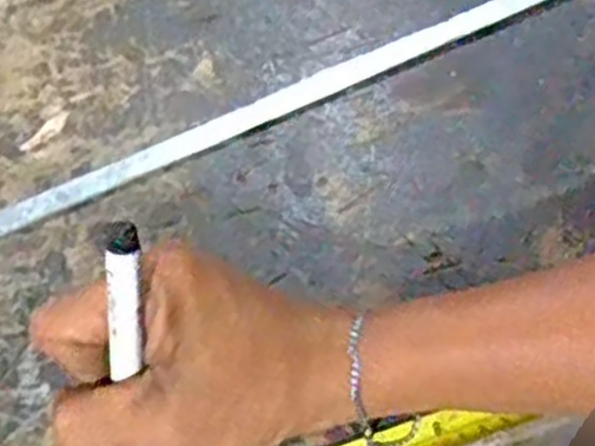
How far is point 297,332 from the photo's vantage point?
0.338 meters

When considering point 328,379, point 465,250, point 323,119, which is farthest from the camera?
point 323,119

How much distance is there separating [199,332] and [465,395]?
10.3 cm

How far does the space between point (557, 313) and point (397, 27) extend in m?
0.233

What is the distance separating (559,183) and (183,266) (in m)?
0.198

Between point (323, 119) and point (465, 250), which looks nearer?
point (465, 250)

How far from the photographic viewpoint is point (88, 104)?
492 millimetres

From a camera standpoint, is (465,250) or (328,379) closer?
(328,379)

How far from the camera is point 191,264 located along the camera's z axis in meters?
0.334

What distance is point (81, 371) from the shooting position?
335 millimetres

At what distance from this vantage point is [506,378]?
0.326 meters

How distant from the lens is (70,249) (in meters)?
0.444

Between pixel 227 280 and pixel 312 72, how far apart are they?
0.183m

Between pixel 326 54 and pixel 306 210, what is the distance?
0.345 ft

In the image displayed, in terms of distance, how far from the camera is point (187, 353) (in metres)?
0.325

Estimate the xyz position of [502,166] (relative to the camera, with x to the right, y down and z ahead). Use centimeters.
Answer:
(10.5, -2.8, 43.4)

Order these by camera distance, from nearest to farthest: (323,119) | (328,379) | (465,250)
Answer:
1. (328,379)
2. (465,250)
3. (323,119)

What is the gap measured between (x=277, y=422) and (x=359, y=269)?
106 mm

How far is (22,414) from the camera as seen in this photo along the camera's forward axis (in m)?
0.405

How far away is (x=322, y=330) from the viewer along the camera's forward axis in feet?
1.121

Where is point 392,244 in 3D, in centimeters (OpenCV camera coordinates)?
(4.7, 1.0, 42.1)

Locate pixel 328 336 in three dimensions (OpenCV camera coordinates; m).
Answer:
(0.013, 0.043, 0.340)
